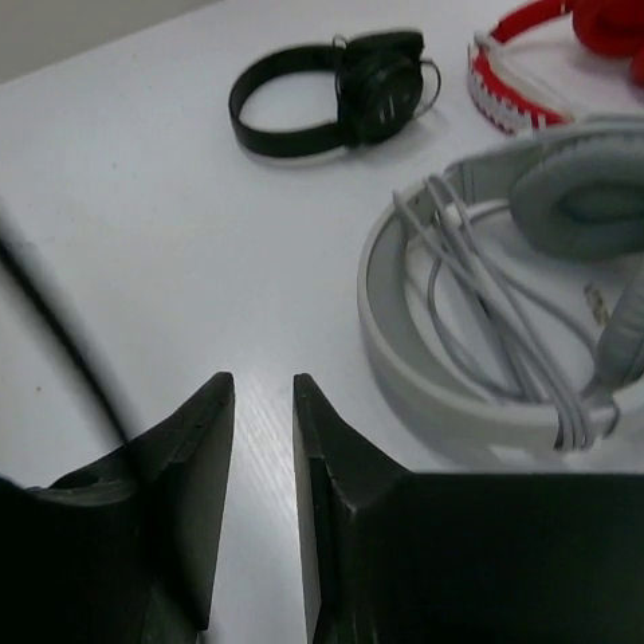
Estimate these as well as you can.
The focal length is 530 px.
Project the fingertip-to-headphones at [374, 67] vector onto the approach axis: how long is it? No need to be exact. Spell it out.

three hundred nineteen millimetres

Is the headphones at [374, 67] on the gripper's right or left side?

right

